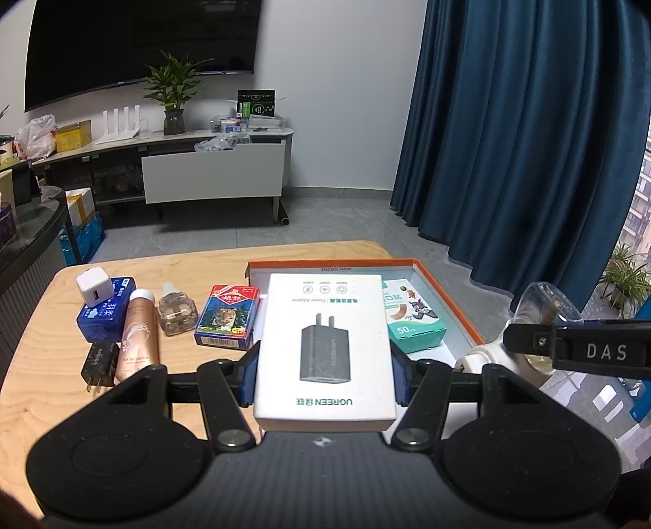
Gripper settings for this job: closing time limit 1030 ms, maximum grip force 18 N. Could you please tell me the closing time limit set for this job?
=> 1030 ms
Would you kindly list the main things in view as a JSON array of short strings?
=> ["white UGREEN box", "orange-rimmed tray", "red and blue card box", "teal and white box", "dark blue box", "white charger", "black charger", "brown bottle with white cap", "small glass bottle", "wooden table", "blue curtain", "television", "TV stand", "potted plant", "white router", "black gripper"]
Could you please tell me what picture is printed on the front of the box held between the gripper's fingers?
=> It shows a dark grey charger plug with two prongs.
How far from the camera would you say the orange tray @ (448,301) is (m)?
=> 0.333 meters
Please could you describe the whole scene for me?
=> A black gripper is holding a white UGREEN box over a light wooden table, with an orange-rimmed tray behind it and several small items to the left. Further back, a wall-mounted television hangs above a TV stand with a plant and a white router. A long dark blue curtain hangs on the right, beside a window.
How much distance separates the camera from the white charger box @ (325,346) (m)?
=> 0.108 meters
